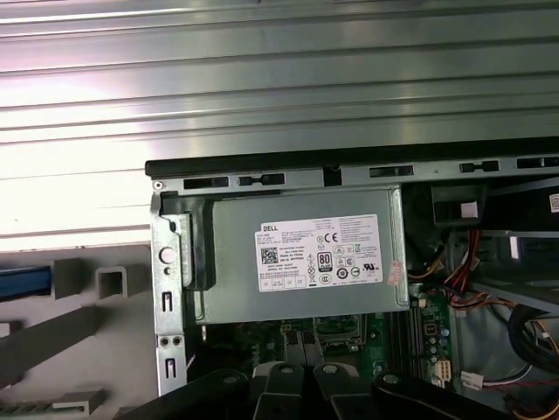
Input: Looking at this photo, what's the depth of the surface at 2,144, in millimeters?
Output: Close to 378 millimeters.
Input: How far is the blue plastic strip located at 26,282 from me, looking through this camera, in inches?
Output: Somewhere near 11.8 inches.
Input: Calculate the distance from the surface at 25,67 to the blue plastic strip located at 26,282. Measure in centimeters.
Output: About 24.6 centimeters apart.
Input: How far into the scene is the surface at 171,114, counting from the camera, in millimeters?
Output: Close to 382 millimeters.
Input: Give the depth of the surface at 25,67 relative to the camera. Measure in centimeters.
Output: Estimated at 38.2 centimeters.
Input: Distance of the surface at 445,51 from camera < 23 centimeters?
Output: no
